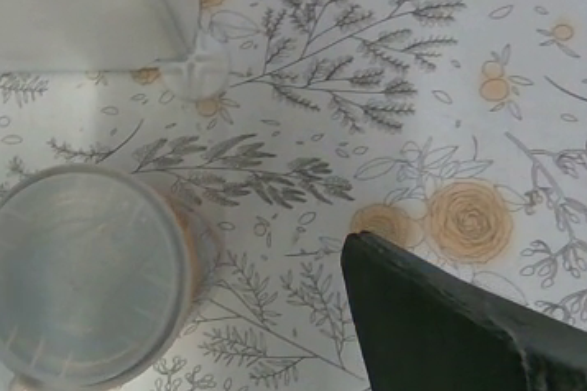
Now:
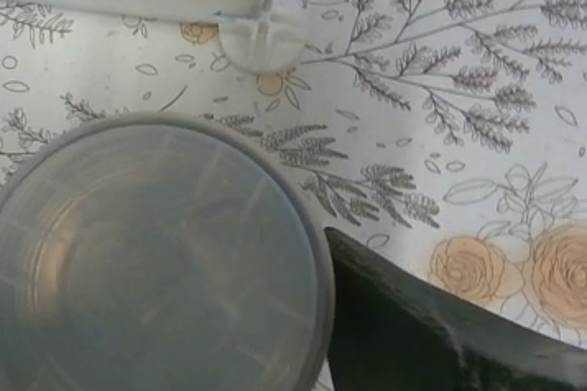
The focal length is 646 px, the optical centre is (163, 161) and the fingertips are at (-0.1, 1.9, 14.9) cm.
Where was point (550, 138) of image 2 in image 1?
[431, 117]
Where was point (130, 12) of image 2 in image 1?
[90, 68]
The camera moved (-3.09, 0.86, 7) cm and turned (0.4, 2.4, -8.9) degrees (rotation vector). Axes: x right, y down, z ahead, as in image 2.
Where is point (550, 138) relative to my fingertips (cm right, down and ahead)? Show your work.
In image 1: (431, 117)
Lens distortion: small
Corrected for the turn = (431, 117) rotated by (-0.4, -2.4, 8.9) degrees = (403, 161)
Disparity in x = 403 - 550 = -147 px
Pixels from centre = 403 - 163 = 240 px
Depth = (focal length · move right - pixels from centre · move ahead) / disparity = (646 · (-3.09) - 240 · 7) / (-147) = (-1996.14 - 1680) / (-147) = -3676.14 / (-147) = 25.0 cm
Right of the camera = (x - centre x) · depth / focal length = (550 - 163) · 25.0 / 646 = 15.0 cm
Down from the camera = (y - centre y) · depth / focal length = (138 - 161) · 25.0 / 646 = -0.9 cm
Offset = (right, down, depth) - fingertips = (15.0, -0.9, 25.0) - (-0.1, 1.9, 14.9) = (15.1, -2.8, 10.1) cm
Would closing now pinch that exact spot? no
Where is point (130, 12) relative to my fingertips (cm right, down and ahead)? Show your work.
In image 1: (90, 68)
Lens distortion: small
Corrected for the turn = (90, 68) rotated by (-0.4, -2.4, 8.9) degrees = (78, 60)
Disparity in x = 78 - 130 = -52 px
Pixels from centre = 78 - 163 = -85 px
Depth = (focal length · move right - pixels from centre · move ahead) / disparity = (646 · (-3.09) - (-85) · 7) / (-52) = (-1996.14 - (-595)) / (-52) = -1401.14 / (-52) = 26.9 cm
Right of the camera = (x - centre x) · depth / focal length = (130 - 163) · 26.9 / 646 = -1.4 cm
Down from the camera = (y - centre y) · depth / focal length = (12 - 161) · 26.9 / 646 = -6.2 cm
Offset = (right, down, depth) - fingertips = (-1.4, -6.2, 26.9) - (-0.1, 1.9, 14.9) = (-1.3, -8.1, 12.0) cm
Would closing now pinch that exact spot? no
